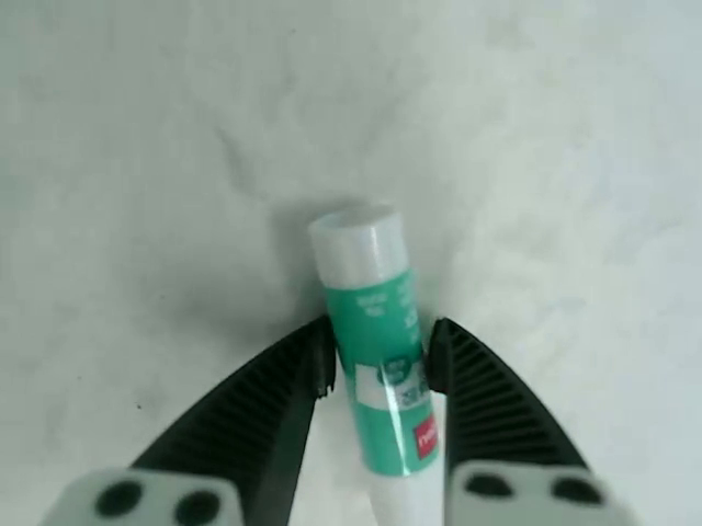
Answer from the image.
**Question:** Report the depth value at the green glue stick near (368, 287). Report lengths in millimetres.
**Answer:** 119 millimetres

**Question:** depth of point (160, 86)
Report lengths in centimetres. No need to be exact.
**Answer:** 12 centimetres

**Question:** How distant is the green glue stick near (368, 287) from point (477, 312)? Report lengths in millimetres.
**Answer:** 42 millimetres

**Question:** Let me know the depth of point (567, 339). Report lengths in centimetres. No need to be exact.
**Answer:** 15 centimetres

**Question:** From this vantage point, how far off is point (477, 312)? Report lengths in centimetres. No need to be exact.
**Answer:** 15 centimetres

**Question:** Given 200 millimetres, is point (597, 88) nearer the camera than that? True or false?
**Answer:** true

